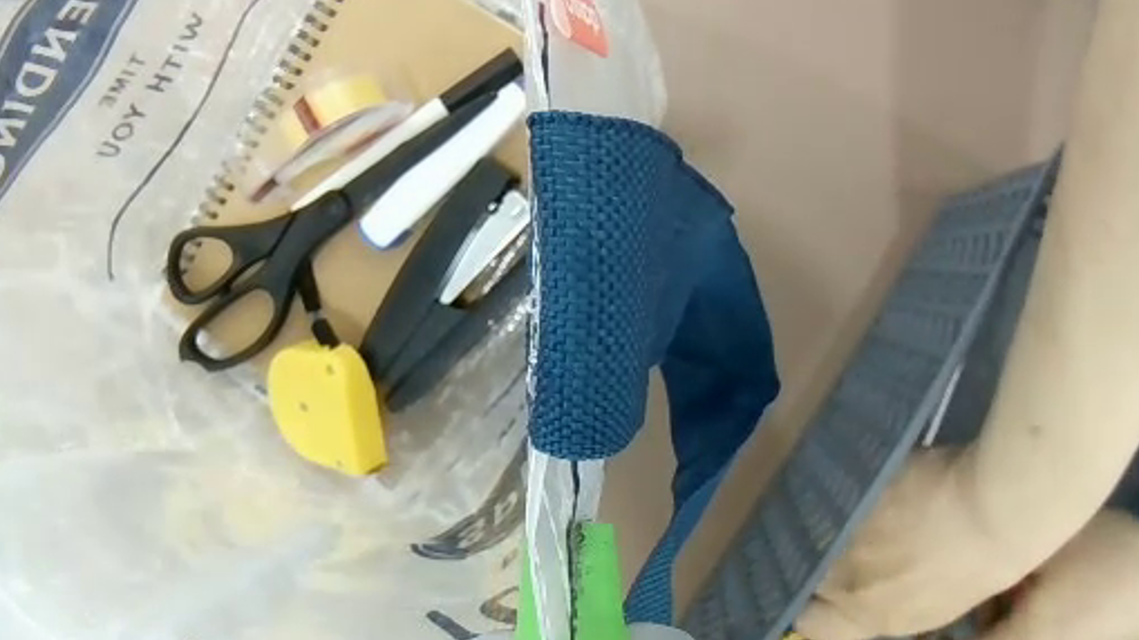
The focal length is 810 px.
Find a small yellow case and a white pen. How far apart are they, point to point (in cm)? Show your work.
Small yellow case: pixel (332, 408), depth ≈ 35.3 cm
White pen: pixel (446, 168), depth ≈ 34.9 cm
Offset in the image plane ≈ 11.7 cm
Depth offset = 35.3 − 34.9 = 0.4 cm
Distance = √(offset in the image plane² + depth offset²) = √(11.7² + 0.4²) = 11.7 cm
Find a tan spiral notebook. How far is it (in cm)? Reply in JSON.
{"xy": [410, 25], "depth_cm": 36.5}
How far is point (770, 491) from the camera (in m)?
0.368
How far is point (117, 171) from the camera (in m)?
0.402
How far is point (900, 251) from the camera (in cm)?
34.9
